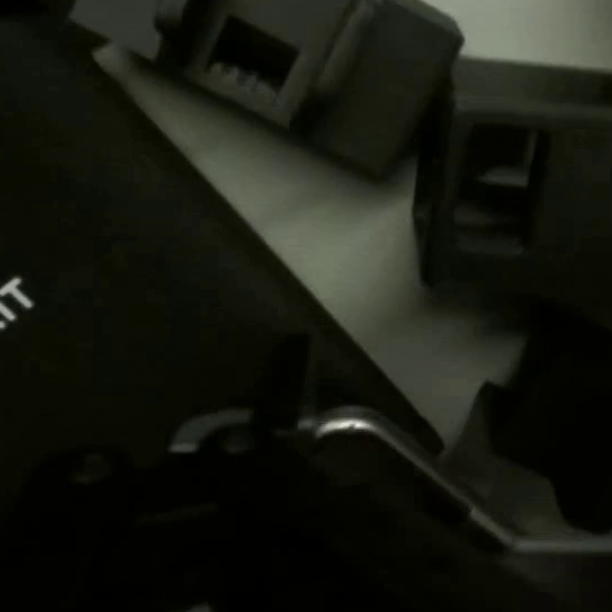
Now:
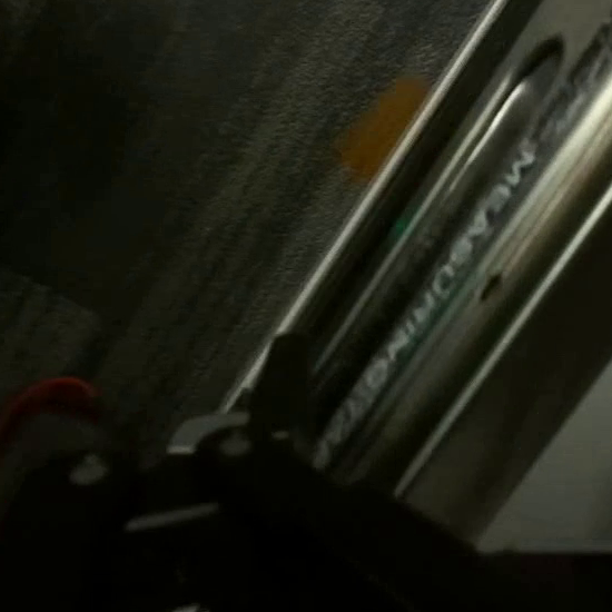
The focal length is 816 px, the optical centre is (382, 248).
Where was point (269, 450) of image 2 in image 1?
on the gripper
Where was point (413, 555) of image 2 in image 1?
on the gripper
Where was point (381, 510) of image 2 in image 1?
on the gripper
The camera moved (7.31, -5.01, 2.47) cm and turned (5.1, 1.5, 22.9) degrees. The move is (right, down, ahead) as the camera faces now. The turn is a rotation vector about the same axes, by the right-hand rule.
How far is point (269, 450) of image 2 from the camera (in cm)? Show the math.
Match in image 1: it moves with the camera, so can't triangulate
Estimated depth ~ 11.5 cm
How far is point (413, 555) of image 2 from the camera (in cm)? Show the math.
Match in image 1: it moves with the camera, so can't triangulate
Estimated depth ~ 8.6 cm
